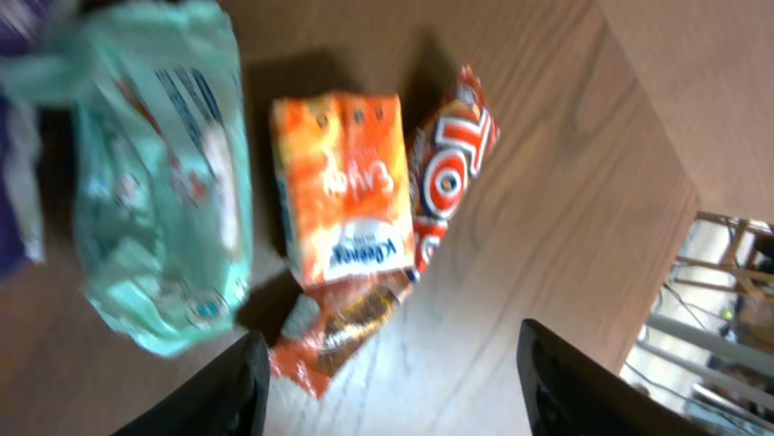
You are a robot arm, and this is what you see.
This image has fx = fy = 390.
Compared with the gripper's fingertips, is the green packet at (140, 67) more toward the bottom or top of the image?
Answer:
Top.
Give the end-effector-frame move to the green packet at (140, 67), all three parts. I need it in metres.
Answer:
0.067 meters to the left, then 0.064 meters up, then 0.042 meters forward.
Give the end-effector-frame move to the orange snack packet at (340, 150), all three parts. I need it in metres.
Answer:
0.017 meters to the left, then 0.031 meters up, then 0.079 meters forward.
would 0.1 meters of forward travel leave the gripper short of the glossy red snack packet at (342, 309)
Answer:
No.
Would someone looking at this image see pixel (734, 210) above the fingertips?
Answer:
Yes.
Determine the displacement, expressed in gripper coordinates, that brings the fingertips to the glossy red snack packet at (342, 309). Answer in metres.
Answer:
0.019 meters to the left, then 0.042 meters down, then 0.074 meters forward.
